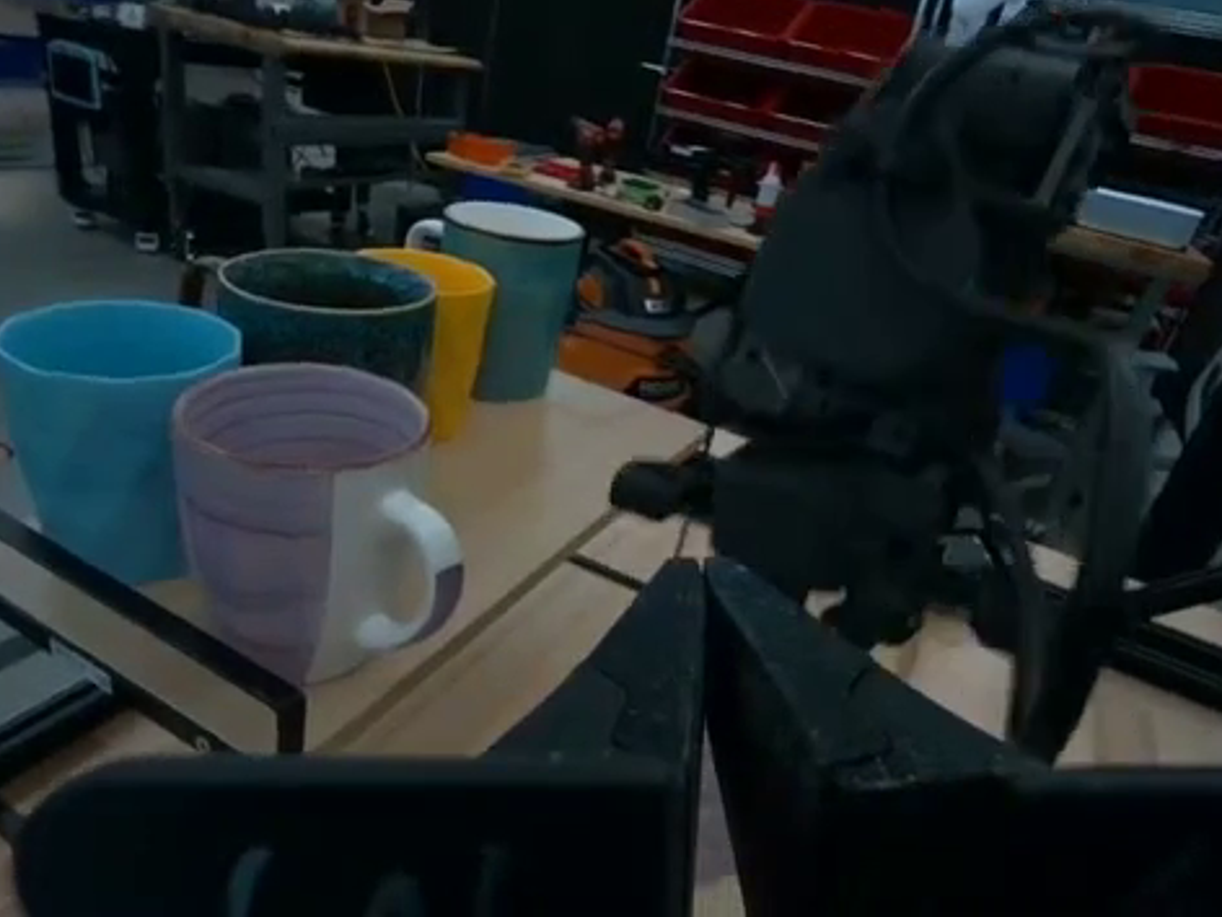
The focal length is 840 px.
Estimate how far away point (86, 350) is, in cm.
35.2
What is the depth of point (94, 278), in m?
3.38
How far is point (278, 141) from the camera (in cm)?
353.1
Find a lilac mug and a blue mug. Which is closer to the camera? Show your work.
Lilac mug: pixel (301, 436), depth ≈ 33.3 cm
Blue mug: pixel (519, 242), depth ≈ 52.5 cm
Compare the depths: 33.3 < 52.5
Answer: lilac mug
